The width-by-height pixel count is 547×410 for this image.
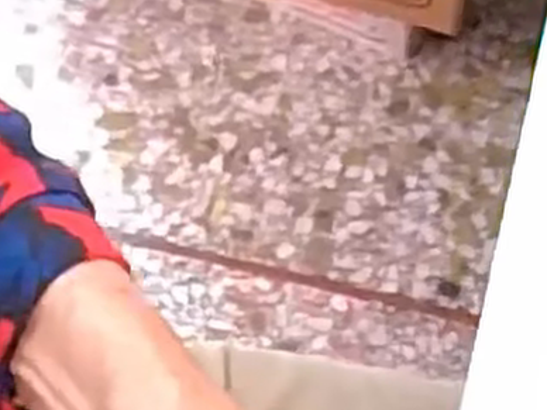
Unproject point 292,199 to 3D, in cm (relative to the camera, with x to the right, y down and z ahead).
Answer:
(2.2, -0.6, 118.0)

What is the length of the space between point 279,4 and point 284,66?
80 mm

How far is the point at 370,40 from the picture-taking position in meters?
1.242

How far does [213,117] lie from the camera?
1.224 metres

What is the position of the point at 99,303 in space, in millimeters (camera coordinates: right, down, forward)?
(-44, 25, 274)

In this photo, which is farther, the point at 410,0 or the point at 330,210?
the point at 330,210

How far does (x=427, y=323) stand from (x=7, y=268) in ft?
2.869

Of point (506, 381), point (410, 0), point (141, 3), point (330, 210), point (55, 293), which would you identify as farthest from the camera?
point (141, 3)

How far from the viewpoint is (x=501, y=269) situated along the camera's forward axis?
0.541 meters

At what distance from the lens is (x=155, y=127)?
1225 millimetres

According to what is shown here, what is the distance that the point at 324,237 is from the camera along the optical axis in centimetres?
116.8

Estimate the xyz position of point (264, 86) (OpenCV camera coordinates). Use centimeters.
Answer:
(-0.9, -13.5, 122.8)

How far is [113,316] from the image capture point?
0.886 ft

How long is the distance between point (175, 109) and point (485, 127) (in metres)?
0.355

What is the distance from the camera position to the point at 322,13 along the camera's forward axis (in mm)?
1256

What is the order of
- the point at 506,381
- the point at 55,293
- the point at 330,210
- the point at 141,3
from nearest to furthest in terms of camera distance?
the point at 55,293
the point at 506,381
the point at 330,210
the point at 141,3

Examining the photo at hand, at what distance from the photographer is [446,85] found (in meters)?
1.222

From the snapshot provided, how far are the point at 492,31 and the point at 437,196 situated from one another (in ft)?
0.710

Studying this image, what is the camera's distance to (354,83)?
1.228 metres

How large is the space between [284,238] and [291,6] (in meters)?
0.284

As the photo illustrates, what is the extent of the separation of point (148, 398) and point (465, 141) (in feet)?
3.238

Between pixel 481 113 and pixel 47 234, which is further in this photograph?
pixel 481 113

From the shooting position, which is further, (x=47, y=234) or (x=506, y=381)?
(x=506, y=381)
